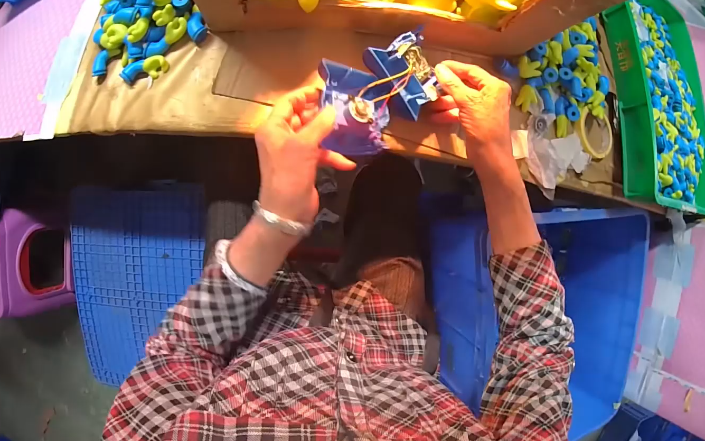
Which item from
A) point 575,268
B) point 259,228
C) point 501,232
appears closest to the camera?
point 259,228

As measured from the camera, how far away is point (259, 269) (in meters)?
0.302

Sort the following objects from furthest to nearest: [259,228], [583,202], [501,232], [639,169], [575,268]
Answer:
[583,202], [575,268], [639,169], [501,232], [259,228]

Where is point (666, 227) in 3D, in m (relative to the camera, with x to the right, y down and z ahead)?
(0.812, 0.004, 0.547)

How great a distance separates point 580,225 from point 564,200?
13.0cm

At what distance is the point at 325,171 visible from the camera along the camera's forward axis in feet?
3.619

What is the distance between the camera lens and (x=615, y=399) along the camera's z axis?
1.874 feet

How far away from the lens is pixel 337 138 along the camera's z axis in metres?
0.350

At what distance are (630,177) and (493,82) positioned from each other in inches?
13.71

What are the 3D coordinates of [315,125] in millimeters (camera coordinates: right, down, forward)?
(-35, -86, 285)

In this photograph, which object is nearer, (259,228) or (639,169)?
(259,228)

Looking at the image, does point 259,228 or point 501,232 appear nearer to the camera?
point 259,228

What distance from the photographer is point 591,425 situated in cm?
59.8

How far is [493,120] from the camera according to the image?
0.961 feet

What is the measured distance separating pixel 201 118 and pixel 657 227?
99.2 centimetres

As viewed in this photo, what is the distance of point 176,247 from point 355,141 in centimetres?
59.7

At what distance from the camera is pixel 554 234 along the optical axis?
0.763 m

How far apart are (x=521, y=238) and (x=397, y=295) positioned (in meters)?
0.251

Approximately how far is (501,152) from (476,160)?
0.033m

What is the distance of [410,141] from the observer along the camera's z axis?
38.4 centimetres

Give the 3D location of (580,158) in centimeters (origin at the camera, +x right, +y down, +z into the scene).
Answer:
(36.5, -10.7, 42.3)

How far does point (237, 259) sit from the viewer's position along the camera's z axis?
0.287 meters
